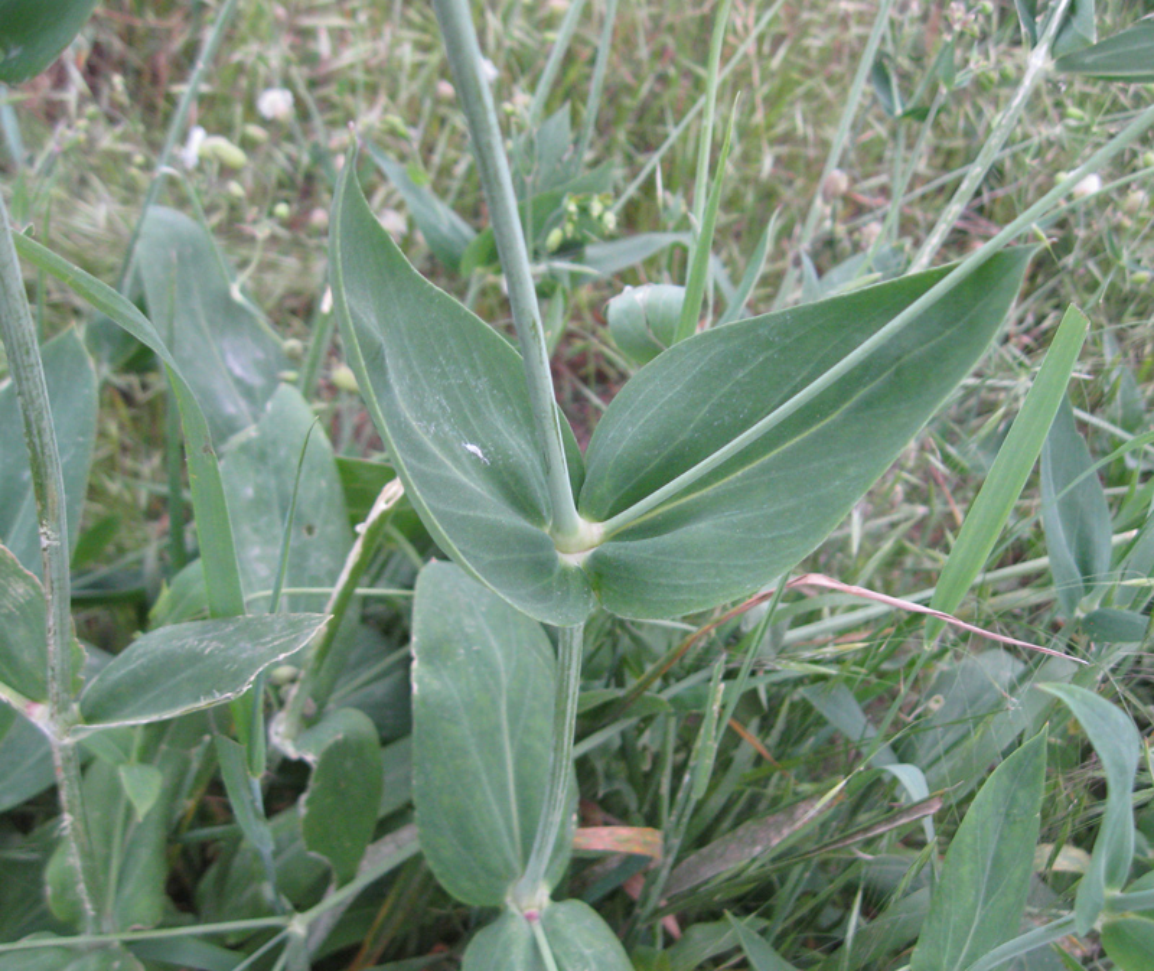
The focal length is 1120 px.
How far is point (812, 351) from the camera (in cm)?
16.9
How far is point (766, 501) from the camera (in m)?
0.17
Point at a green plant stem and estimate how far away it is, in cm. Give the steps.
Position in the image: (556, 763)
Endpoints: (535, 905), (579, 625)
Apparent size = sqrt((579 - 535)^2 + (905 - 625)^2) = 283 px
Real size: about 4.8 cm
Depth = focal length * real size / apparent size = 1120 * 4.8 / 283 = 19.0 cm
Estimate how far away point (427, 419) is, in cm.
16.9
